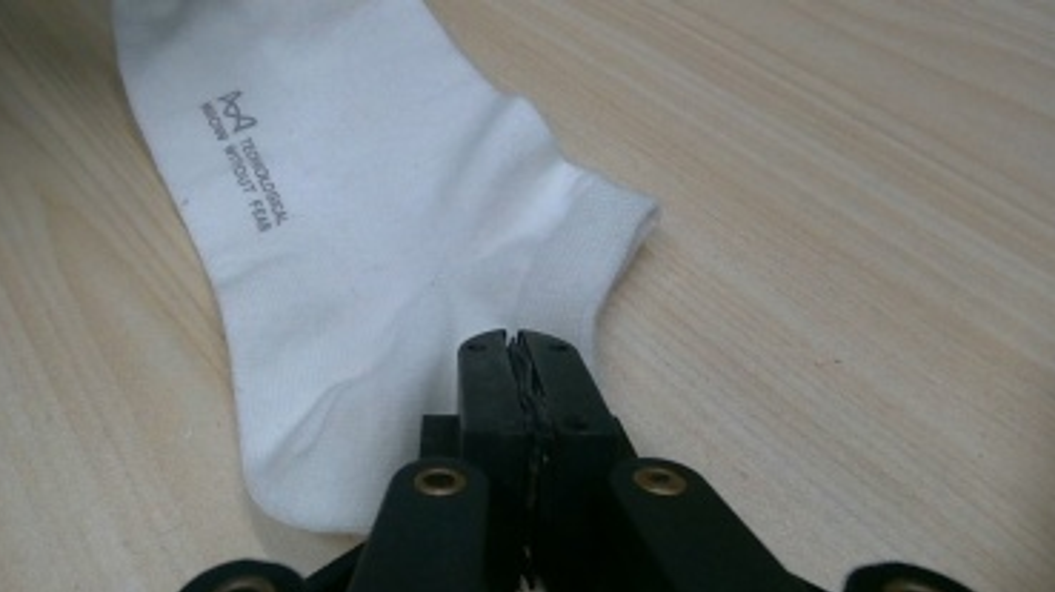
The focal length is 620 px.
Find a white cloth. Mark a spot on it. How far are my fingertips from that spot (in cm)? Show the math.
Where the fingertips would meet: at (505, 379), depth ~ 11.2 cm
White cloth: at (401, 224), depth ~ 12.3 cm
Ahead = object depth - fingertip depth = 12.3 - 11.2 = 1.1 cm
Right of the fingertips ~ -2.0 cm
Down from the fingertips ~ -3.0 cm
Distance = sqrt(ahead**2 + right**2 + down**2) = sqrt(1.1**2 + (-2.0)**2 + (-3.0)**2) = 3.8 cm
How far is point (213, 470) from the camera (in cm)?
11.5
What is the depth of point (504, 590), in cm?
7.8
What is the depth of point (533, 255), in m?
0.11
